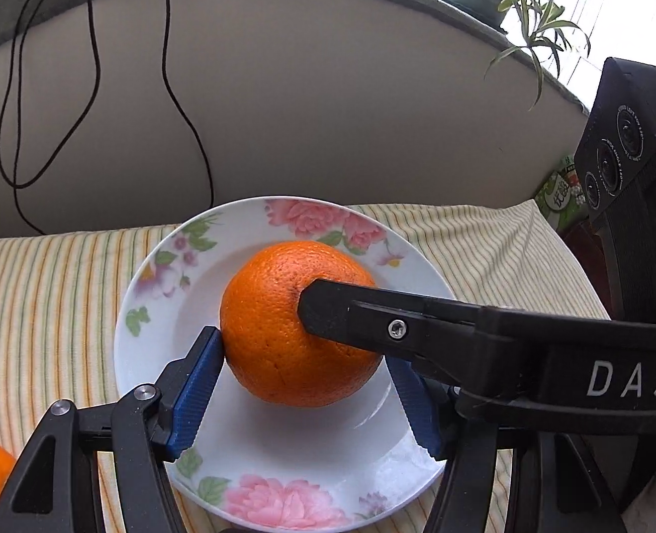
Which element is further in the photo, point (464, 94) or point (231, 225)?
point (464, 94)

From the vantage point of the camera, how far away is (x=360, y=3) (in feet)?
0.730

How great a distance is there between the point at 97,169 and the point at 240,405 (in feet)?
0.981

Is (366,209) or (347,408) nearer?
(347,408)

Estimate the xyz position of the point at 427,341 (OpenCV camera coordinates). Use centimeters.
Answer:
(2.4, 1.8, 7.0)

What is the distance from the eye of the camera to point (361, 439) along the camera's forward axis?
13.4cm

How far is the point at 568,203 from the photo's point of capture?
22.81 inches

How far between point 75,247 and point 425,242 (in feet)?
0.870

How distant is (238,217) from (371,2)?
10.26 inches

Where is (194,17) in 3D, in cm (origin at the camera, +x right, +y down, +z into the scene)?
(-11.2, -21.6, 18.4)

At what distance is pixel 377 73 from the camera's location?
0.298m

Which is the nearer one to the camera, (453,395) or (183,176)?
(453,395)

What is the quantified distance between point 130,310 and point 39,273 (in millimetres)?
96

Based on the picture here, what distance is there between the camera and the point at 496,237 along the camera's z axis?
0.281 meters

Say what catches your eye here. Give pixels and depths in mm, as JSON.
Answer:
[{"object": "large orange", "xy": [295, 323], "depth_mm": 105}, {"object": "white flowered plate", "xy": [170, 297], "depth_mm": 136}]

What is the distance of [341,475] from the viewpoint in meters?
0.113

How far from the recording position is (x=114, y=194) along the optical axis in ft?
0.961

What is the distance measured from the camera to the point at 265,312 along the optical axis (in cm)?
10.7
